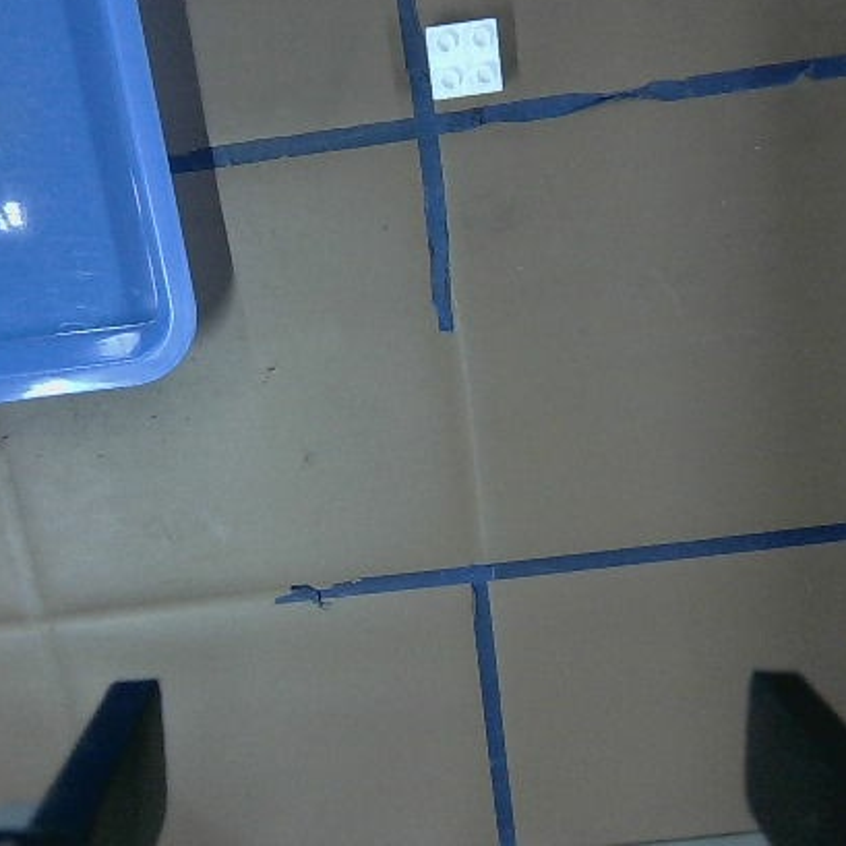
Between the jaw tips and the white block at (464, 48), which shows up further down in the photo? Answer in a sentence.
The jaw tips are further down in the photo.
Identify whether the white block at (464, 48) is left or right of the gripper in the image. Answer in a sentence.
The lateral correction needed for the white block at (464, 48) is to the right.
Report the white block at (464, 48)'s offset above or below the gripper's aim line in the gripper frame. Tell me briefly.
Move 162 mm up.
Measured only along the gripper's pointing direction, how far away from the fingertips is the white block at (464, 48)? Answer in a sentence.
For the fingertips to be even with the white block at (464, 48), the arm must advance 291 mm.
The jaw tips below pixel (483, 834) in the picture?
No.
